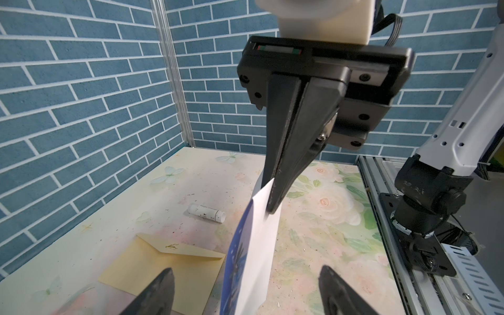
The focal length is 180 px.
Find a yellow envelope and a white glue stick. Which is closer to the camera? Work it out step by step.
Yellow envelope: at (153, 254), depth ≈ 37.7 cm
White glue stick: at (202, 211), depth ≈ 44.0 cm
Depths: 37.7 < 44.0
Answer: yellow envelope
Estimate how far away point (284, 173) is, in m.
0.11
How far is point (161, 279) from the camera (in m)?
0.08
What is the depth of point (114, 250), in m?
0.39
